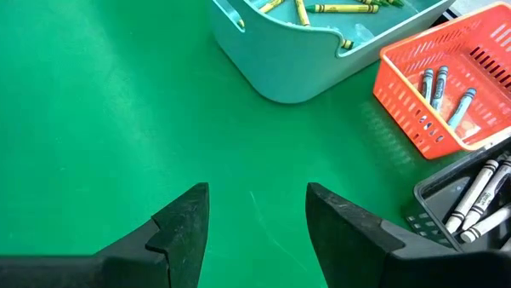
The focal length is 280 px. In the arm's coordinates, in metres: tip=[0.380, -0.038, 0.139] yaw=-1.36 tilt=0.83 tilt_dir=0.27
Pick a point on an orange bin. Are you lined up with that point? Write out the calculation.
Orange bin: pixel (466, 45)
Going straight down, the gripper lands at: (260, 247)
Offset right in the picture ≈ 0.234 m
Offset up in the picture ≈ 0.207 m
Picture right, in the arm's axes = (cos(yaw), sin(yaw)) = (cos(-1.36), sin(-1.36)) = (0.209, -0.978)
Picture up, in the arm's axes = (-sin(yaw), cos(yaw)) = (0.978, 0.209)
Move = offset right · picture right + offset up · picture up = 0.234 · (0.209, -0.978) + 0.207 · (0.978, 0.209) = (0.251, -0.186) m
New position = tip + move = (0.380, -0.038) + (0.251, -0.186) = (0.631, -0.224) m
Length of the move = √(0.251² + (-0.186)²) = 0.312 m
Lined up (within 0.02 m)? 0.312 ≥ 0.02, so no
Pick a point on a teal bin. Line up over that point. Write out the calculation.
Teal bin: pixel (292, 60)
Going straight down, the gripper lands at: (260, 247)
Offset right in the picture ≈ 0.029 m
Offset up in the picture ≈ 0.126 m
Picture right, in the arm's axes = (cos(yaw), sin(yaw)) = (cos(-1.36), sin(-1.36)) = (0.209, -0.978)
Picture up, in the arm's axes = (-sin(yaw), cos(yaw)) = (0.978, 0.209)
Move = offset right · picture right + offset up · picture up = 0.029 · (0.209, -0.978) + 0.126 · (0.978, 0.209) = (0.129, -0.002) m
New position = tip + move = (0.380, -0.038) + (0.129, -0.002) = (0.509, -0.040) m
Length of the move = √(0.129² + (-0.002)²) = 0.129 m
Lined up before moving (within 0.02 m)? 0.129 ≥ 0.02, so no
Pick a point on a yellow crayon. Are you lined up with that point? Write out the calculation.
Yellow crayon: pixel (302, 13)
Going straight down, the gripper lands at: (260, 247)
Offset right in the picture ≈ 0.060 m
Offset up in the picture ≈ 0.265 m
Picture right, in the arm's axes = (cos(yaw), sin(yaw)) = (cos(-1.36), sin(-1.36)) = (0.209, -0.978)
Picture up, in the arm's axes = (-sin(yaw), cos(yaw)) = (0.978, 0.209)
Move = offset right · picture right + offset up · picture up = 0.060 · (0.209, -0.978) + 0.265 · (0.978, 0.209) = (0.272, -0.003) m
New position = tip + move = (0.380, -0.038) + (0.272, -0.003) = (0.652, -0.041) m
Length of the move = √(0.272² + (-0.003)²) = 0.272 m
Lined up (within 0.02 m)? 0.272 ≥ 0.02, so no
